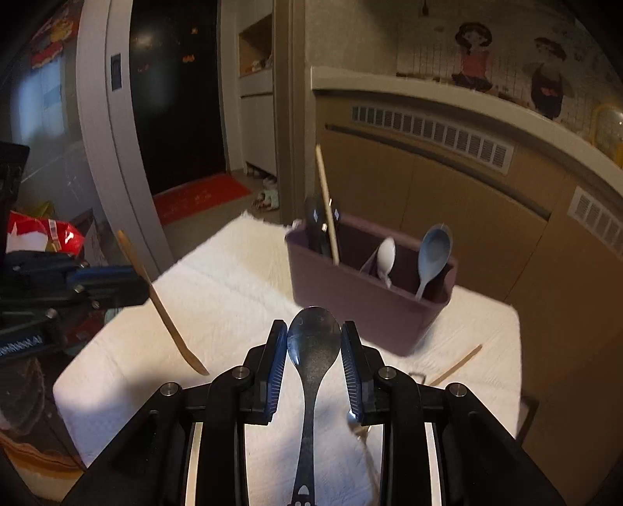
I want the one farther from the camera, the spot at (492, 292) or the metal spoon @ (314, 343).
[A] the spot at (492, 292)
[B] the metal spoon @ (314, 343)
[A] the spot at (492, 292)
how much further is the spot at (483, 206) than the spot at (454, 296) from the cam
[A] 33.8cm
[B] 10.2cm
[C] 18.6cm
[C] 18.6cm
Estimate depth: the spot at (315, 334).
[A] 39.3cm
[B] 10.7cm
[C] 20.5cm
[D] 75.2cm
[B] 10.7cm
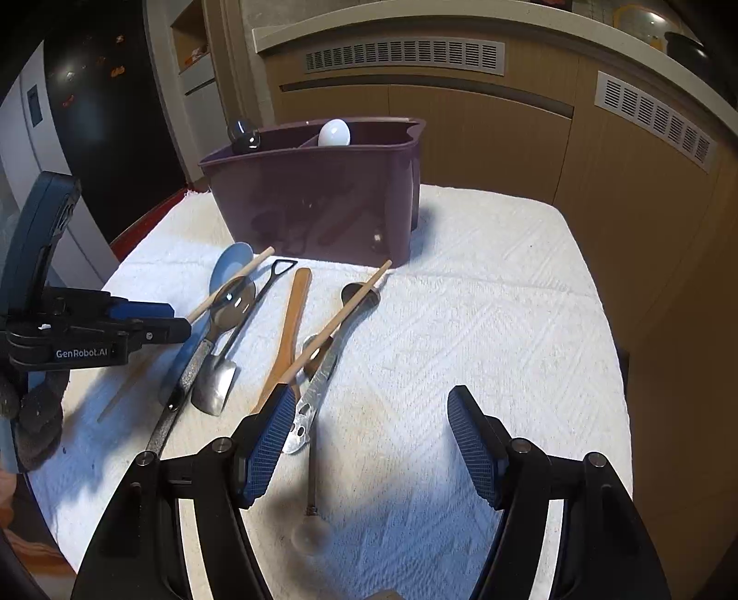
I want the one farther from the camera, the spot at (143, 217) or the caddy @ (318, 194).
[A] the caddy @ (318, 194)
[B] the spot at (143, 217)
[B] the spot at (143, 217)
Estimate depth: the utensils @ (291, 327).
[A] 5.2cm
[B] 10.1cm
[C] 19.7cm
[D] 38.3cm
[C] 19.7cm
